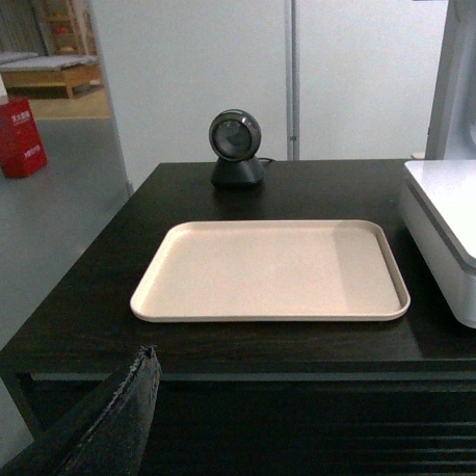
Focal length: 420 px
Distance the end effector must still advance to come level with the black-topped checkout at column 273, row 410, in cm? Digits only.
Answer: 19.9
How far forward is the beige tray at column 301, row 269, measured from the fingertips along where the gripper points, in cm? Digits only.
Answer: 36.5
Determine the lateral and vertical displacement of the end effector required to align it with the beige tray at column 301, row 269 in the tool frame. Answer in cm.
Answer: right by 1.3, down by 20.6
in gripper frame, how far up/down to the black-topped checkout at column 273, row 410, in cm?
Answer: down by 26.2
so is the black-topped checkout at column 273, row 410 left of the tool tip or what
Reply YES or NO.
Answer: YES
